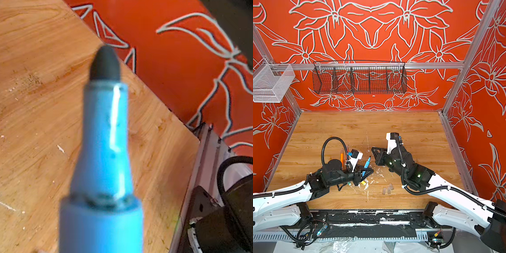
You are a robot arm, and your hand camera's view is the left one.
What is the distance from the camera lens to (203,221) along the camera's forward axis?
41.6cm

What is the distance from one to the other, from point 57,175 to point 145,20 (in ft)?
1.393

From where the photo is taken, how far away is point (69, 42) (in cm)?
52.3

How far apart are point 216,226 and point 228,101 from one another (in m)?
0.332

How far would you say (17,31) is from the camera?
443mm

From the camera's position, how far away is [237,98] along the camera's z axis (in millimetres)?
658

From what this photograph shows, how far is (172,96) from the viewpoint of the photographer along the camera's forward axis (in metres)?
0.700

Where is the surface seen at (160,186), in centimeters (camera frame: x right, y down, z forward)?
(4.8, 8.2, 45.6)

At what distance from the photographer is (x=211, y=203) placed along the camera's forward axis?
0.503 metres

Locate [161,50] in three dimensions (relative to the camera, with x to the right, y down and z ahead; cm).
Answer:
(7.3, -15.5, 66.6)

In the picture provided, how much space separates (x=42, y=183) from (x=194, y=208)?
0.801 ft

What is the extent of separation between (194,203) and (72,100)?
23.4 centimetres

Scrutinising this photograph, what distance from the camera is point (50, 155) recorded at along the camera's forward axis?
1.147 feet

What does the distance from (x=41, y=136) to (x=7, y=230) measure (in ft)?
0.392

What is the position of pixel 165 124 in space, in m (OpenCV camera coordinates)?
(0.069, -0.004, 0.570)

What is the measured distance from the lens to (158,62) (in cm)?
67.8

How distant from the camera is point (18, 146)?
1.071 ft
